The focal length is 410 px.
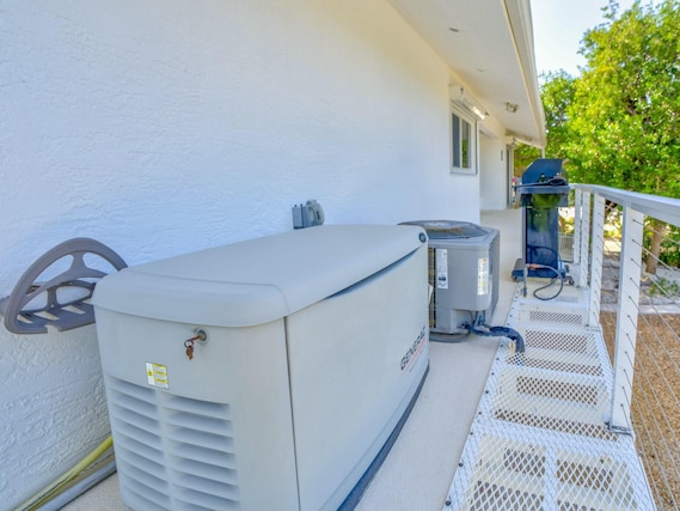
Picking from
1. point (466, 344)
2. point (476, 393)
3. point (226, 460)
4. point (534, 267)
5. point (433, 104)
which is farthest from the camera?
point (433, 104)

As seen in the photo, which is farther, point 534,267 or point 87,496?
point 534,267

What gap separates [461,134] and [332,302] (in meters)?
6.89

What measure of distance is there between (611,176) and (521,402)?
20.3 feet

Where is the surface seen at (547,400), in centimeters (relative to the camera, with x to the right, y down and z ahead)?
(98, 68, 191)

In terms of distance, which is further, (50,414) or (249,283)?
(50,414)

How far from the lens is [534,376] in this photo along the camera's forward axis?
2.12m

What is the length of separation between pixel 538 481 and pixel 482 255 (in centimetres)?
126

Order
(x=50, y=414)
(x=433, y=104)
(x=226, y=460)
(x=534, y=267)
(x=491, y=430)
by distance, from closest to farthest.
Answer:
(x=226, y=460) → (x=50, y=414) → (x=491, y=430) → (x=534, y=267) → (x=433, y=104)

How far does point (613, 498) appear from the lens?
1311mm

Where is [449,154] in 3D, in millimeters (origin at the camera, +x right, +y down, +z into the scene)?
(1684, -1531, 6253)

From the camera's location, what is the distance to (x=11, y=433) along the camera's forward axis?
3.97 ft

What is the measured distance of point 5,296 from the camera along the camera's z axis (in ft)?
3.83

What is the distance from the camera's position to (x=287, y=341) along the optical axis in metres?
0.97

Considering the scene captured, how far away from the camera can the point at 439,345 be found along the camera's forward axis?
256 centimetres

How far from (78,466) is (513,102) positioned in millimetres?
8498

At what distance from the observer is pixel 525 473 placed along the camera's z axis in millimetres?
1451

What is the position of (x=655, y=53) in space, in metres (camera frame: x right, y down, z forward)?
(4.82, -3.09, 6.15)

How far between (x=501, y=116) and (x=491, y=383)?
9.90m

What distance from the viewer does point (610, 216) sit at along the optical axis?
7337 millimetres

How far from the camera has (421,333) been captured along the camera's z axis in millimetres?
1893

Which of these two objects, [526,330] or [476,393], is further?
[526,330]

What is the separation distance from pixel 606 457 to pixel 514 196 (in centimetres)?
1580
